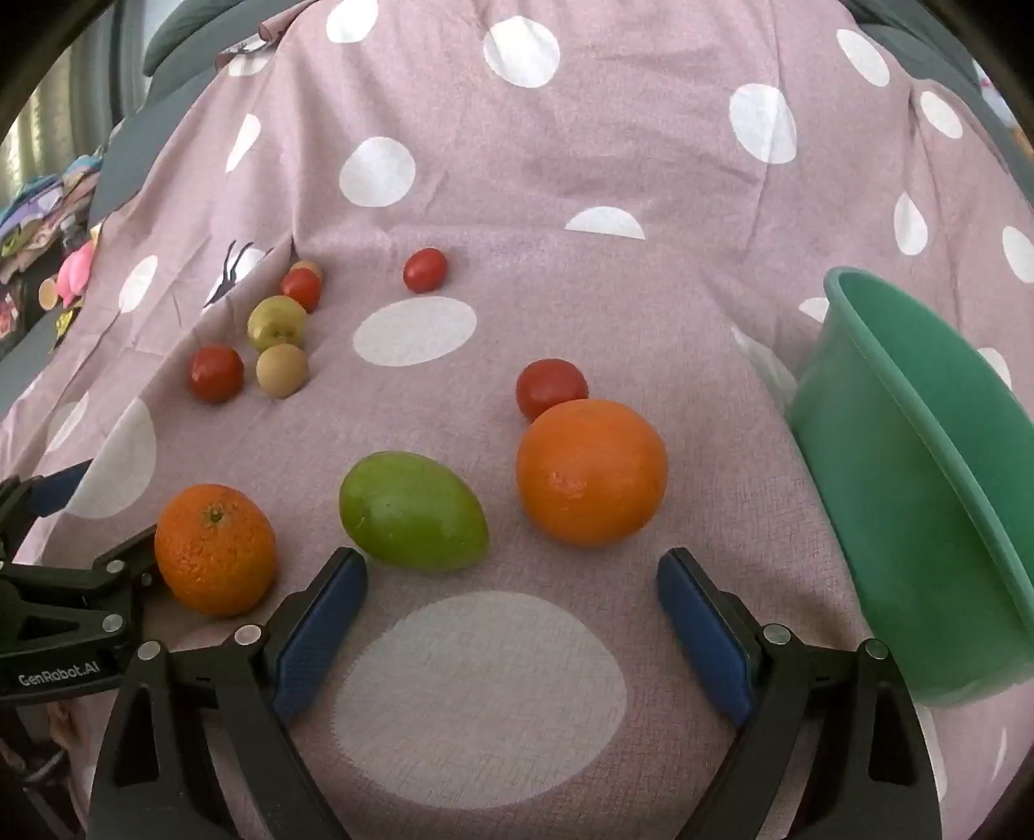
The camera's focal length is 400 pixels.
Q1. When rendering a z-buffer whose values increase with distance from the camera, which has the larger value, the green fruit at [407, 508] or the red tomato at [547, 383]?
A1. The red tomato

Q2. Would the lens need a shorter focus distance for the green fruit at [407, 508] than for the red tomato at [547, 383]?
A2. Yes

